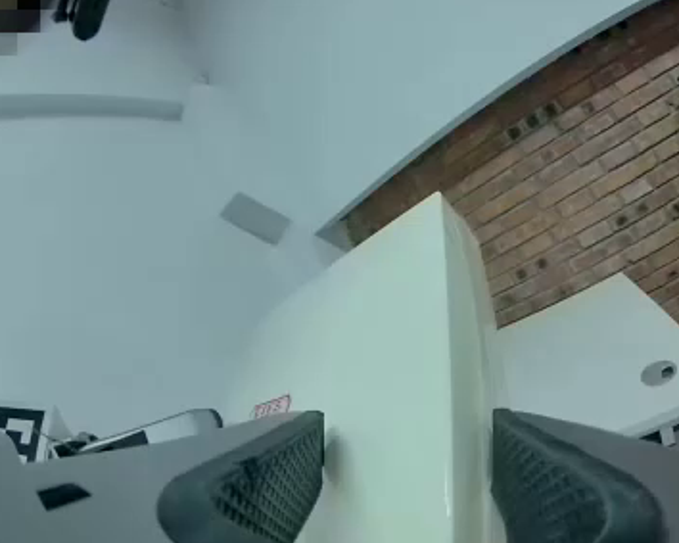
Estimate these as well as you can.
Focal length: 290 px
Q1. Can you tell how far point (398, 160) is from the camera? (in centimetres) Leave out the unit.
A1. 87.2

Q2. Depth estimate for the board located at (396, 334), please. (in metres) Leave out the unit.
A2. 0.122

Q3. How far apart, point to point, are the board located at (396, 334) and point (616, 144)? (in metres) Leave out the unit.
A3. 1.025

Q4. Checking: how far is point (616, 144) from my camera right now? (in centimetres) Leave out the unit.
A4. 59.1

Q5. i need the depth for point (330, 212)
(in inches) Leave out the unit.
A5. 41.9

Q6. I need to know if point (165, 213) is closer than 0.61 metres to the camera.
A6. Nope.

